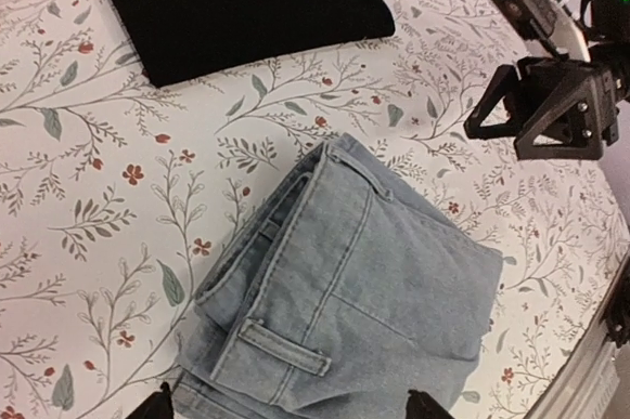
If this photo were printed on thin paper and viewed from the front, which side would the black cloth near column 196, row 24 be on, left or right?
Left

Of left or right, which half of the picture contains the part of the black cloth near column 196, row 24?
Left

